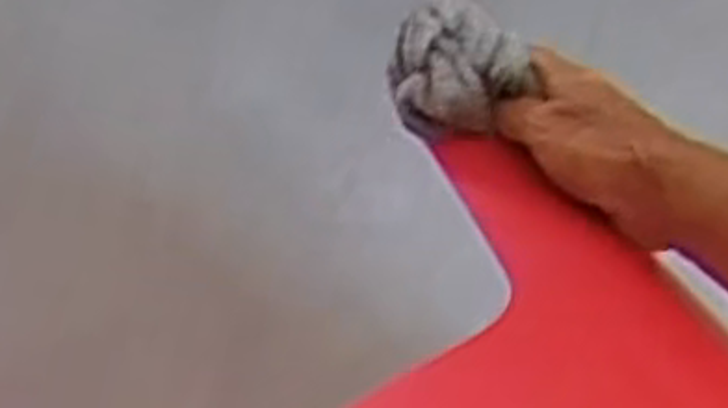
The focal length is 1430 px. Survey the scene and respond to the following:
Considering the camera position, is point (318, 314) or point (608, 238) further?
point (318, 314)

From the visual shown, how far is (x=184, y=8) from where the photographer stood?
1.217m

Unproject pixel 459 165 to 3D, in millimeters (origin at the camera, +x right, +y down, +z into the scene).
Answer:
(43, -17, 640)

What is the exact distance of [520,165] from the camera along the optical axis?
2.058 feet

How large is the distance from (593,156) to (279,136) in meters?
0.742

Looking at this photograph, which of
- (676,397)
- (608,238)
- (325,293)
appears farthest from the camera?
(325,293)

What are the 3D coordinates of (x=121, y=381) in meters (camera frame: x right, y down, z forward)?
(-0.171, 0.125, 1.010)

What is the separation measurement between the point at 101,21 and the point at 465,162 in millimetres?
660

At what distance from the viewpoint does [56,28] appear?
1.237m

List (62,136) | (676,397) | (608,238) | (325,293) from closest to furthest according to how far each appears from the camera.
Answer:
(676,397) → (608,238) → (325,293) → (62,136)

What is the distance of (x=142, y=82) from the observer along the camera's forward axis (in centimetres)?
126.9

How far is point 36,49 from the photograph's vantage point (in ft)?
4.112

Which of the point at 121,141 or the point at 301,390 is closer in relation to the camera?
the point at 301,390

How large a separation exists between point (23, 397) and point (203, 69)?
14.49 inches

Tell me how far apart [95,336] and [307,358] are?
151 mm

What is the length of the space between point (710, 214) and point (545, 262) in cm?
7.5

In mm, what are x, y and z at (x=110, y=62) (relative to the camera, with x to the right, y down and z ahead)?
(-218, -122, 1236)

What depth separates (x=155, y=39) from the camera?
4.060 ft

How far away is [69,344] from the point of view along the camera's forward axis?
99.7 centimetres

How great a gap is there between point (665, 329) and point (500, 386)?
7.2 cm

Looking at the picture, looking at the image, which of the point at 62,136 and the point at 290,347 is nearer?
the point at 290,347

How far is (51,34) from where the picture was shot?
1242mm

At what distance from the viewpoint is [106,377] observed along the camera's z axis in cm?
100.7
